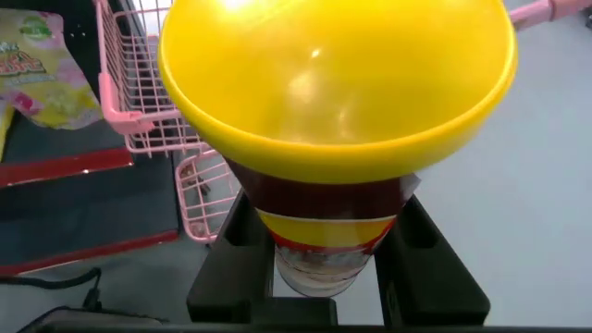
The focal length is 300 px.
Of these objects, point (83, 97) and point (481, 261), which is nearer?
point (83, 97)

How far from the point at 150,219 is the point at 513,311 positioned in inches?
47.11

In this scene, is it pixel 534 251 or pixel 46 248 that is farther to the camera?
pixel 534 251

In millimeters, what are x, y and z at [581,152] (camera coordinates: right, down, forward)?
(1325, -81, 1385)

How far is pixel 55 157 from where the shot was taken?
55.6cm

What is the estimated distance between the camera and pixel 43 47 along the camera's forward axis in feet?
1.48

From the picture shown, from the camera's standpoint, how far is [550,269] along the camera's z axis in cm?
109.4

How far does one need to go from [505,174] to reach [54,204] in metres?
1.64

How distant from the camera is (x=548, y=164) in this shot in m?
1.33

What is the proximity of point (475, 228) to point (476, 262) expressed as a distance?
5.00 inches

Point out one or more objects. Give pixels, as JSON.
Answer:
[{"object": "pink cart", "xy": [125, 117]}, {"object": "dark red can", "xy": [319, 196]}]

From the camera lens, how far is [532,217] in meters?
1.20

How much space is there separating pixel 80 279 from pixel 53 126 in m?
0.49

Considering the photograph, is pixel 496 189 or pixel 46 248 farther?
pixel 496 189

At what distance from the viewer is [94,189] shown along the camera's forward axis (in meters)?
0.92

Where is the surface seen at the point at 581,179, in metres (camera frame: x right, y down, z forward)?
(1.257, 0.044, 1.315)

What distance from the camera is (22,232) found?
2.811 feet

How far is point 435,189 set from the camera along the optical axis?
1.20m
